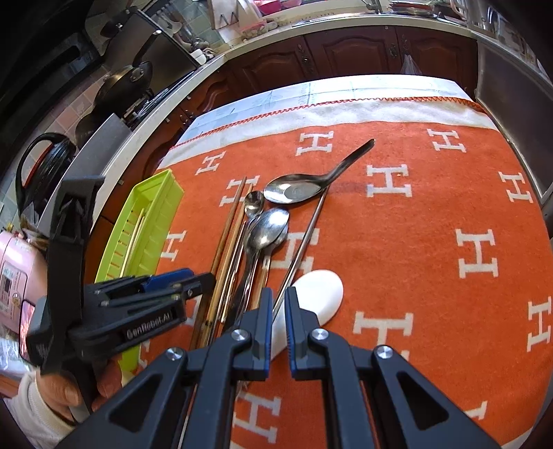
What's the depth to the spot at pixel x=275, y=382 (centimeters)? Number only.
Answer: 14
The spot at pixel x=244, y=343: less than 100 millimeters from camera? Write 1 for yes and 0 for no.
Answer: 1
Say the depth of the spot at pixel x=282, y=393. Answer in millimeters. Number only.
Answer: 132
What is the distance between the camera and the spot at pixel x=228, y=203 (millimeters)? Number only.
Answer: 253
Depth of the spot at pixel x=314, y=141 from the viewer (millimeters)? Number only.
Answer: 248
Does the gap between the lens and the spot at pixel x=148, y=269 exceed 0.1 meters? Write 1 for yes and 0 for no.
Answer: 1
